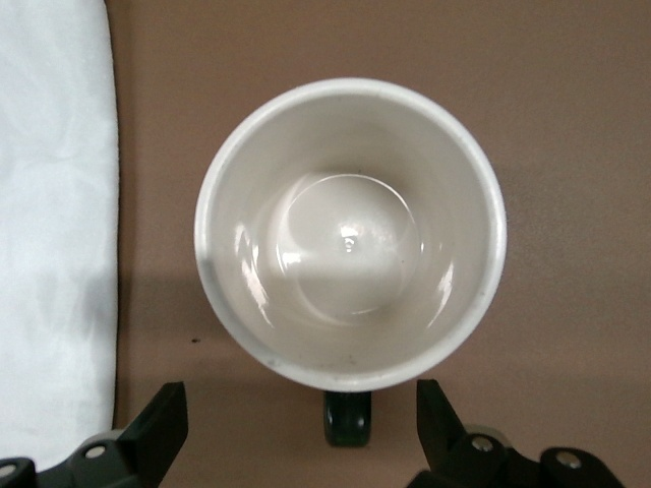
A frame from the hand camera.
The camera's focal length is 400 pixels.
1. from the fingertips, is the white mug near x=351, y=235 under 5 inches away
yes
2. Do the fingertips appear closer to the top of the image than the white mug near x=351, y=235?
no
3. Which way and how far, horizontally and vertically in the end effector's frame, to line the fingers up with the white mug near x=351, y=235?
0.9 inches right; 2.4 inches up
